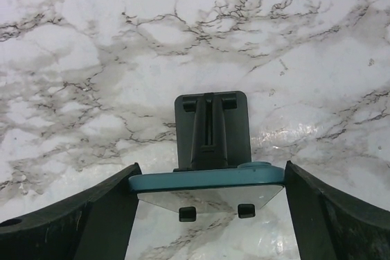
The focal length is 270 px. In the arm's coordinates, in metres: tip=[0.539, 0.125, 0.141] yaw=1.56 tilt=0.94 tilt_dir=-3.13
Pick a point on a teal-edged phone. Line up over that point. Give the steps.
Teal-edged phone: at (208, 179)
Where the gripper would land: (212, 170)
Error right in the image ≈ 0.001 m
Error up in the image ≈ -0.001 m
Image right, in the arm's axes = (cos(yaw), sin(yaw)) = (cos(1.56), sin(1.56)) = (0.011, 1.000)
Image up, in the arm's axes = (-sin(yaw), cos(yaw)) = (-1.000, 0.011)
Move = error right · image right + error up · image up = 0.001 · (0.011, 1.000) + (-0.001) · (-1.000, 0.011) = (0.001, 0.001) m
Target = tip + move = (0.539, 0.125) + (0.001, 0.001) = (0.540, 0.126) m
Length of the move = √(0.001² + 0.001²) = 0.001 m
Lined up before moving (within 0.02 m)? 0.001 < 0.02, so yes
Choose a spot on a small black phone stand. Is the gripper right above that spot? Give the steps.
Small black phone stand: at (211, 130)
Where the gripper would land: (212, 170)
Error right in the image ≈ -0.005 m
Error up in the image ≈ 0.028 m
Image right, in the arm's axes = (cos(yaw), sin(yaw)) = (cos(1.56), sin(1.56)) = (0.011, 1.000)
Image up, in the arm's axes = (-sin(yaw), cos(yaw)) = (-1.000, 0.011)
Move = error right · image right + error up · image up = -0.005 · (0.011, 1.000) + 0.028 · (-1.000, 0.011) = (-0.028, -0.005) m
Target = tip + move = (0.539, 0.125) + (-0.028, -0.005) = (0.511, 0.120) m
Length of the move = √((-0.028)² + (-0.005)²) = 0.028 m
Lined up (within 0.02 m)? 0.028 ≥ 0.02, so no
